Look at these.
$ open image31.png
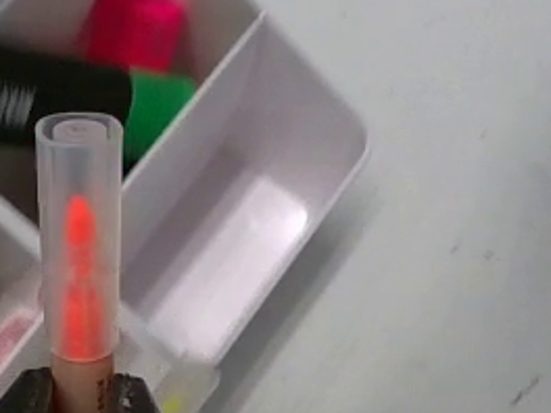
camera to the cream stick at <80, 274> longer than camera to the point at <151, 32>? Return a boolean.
false
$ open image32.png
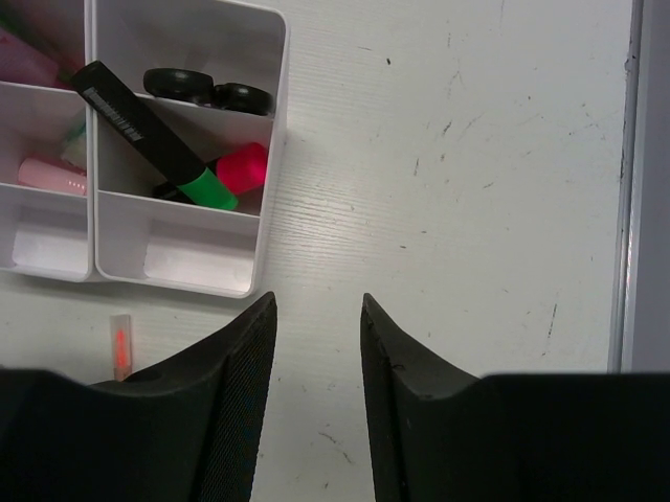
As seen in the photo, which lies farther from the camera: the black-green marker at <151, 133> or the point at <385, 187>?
the point at <385, 187>
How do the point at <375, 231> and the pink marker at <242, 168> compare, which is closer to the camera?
the pink marker at <242, 168>
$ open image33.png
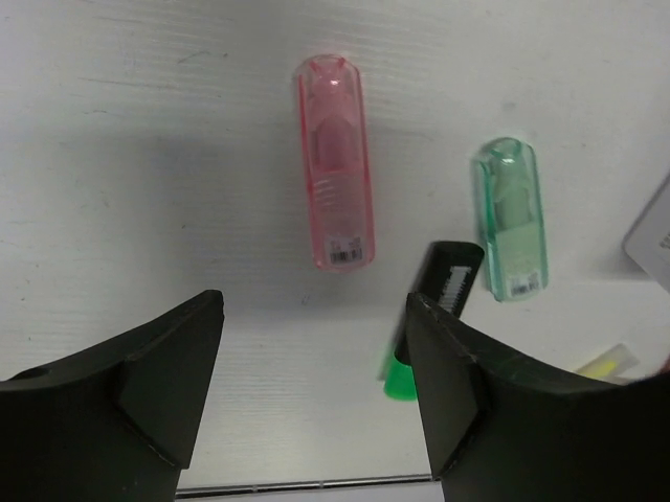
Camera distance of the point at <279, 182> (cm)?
approximately 16.3cm
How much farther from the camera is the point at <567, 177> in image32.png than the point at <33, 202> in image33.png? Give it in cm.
20.2cm
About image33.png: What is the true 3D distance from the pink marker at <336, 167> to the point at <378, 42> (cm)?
approximately 4.3cm
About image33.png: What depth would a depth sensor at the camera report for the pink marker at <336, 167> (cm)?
approximately 14.8cm
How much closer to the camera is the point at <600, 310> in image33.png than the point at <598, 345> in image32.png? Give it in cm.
11.3cm
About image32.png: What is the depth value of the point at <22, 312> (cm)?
approximately 30.3cm
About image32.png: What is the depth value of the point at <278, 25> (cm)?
approximately 20.9cm
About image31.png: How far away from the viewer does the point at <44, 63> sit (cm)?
approximately 20.9cm
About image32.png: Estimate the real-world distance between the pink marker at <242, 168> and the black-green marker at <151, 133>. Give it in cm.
approximately 5.7cm
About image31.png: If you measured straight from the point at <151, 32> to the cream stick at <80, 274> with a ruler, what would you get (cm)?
approximately 14.3cm
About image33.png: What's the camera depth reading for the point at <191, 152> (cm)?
approximately 15.2cm
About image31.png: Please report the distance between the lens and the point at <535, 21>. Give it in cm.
approximately 37.5cm
